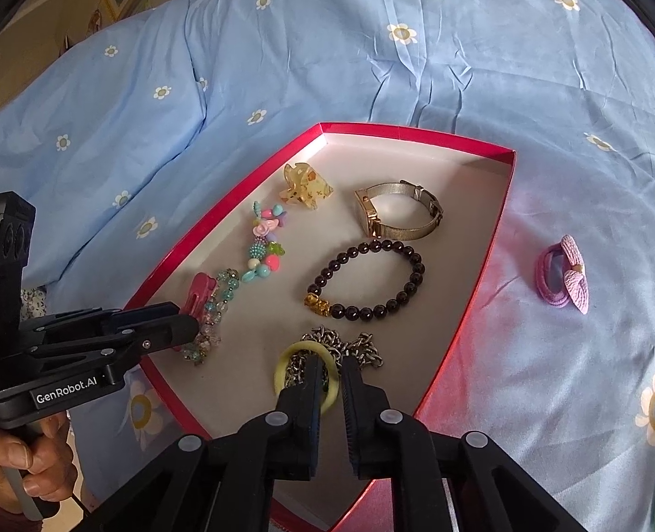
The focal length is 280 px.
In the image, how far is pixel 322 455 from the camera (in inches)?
4.29

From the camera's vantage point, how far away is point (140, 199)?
0.480 metres

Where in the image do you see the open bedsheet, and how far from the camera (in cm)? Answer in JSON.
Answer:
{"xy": [365, 68], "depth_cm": 38.5}

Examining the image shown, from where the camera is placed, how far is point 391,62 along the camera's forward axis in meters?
0.357

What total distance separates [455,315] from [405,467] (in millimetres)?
101

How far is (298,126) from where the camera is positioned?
426 millimetres

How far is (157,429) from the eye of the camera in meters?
0.134

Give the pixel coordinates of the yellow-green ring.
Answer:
(283, 366)

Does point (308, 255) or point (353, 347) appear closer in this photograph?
point (353, 347)

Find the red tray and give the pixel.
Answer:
[462, 313]

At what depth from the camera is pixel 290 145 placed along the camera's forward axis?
274 mm

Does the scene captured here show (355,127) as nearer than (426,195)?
No

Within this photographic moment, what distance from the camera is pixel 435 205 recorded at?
186 mm

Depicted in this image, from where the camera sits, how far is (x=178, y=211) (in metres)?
0.367

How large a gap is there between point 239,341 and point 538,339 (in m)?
0.174

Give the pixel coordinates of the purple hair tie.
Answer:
[564, 274]

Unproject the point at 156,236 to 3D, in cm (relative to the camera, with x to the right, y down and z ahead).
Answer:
(-24.1, -4.7, 34.7)

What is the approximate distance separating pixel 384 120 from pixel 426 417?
0.378 m

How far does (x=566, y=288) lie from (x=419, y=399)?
4.01 inches

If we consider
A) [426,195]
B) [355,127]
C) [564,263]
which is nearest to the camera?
[564,263]

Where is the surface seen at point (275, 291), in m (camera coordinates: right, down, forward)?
(-0.035, 0.017, 0.185)
